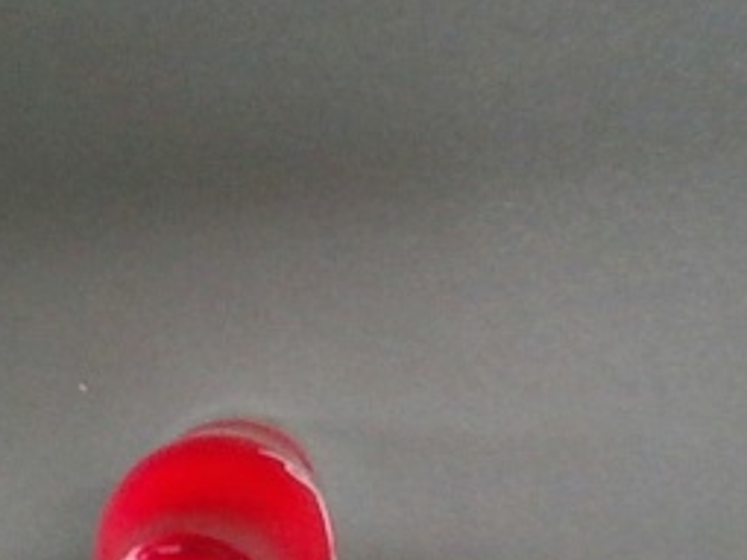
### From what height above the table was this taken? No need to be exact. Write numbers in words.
Three hundred forty-nine millimetres

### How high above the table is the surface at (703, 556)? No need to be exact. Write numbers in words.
Zero millimetres

